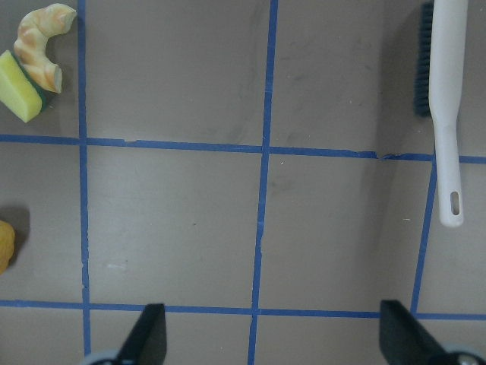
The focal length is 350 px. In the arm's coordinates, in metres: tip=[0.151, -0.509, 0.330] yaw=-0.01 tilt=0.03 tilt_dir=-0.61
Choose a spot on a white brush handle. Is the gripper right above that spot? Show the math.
White brush handle: at (449, 22)
Going straight down, the gripper lands at: (248, 197)
Offset right in the image ≈ 0.243 m
Offset up in the image ≈ 0.217 m
Image right, in the arm's axes = (cos(yaw), sin(yaw)) = (cos(-0.01), sin(-0.01)) = (1.000, -0.010)
Image up, in the arm's axes = (-sin(yaw), cos(yaw)) = (0.010, 1.000)
Move = offset right × image right + offset up × image up = 0.243 × (1.000, -0.010) + 0.217 × (0.010, 1.000) = (0.245, 0.215) m
New position = tip + move = (0.151, -0.509) + (0.245, 0.215) = (0.396, -0.294) m
Length of the move = √(0.245² + 0.215²) = 0.326 m
Lined up (within 0.02 m)? 0.326 ≥ 0.02, so no
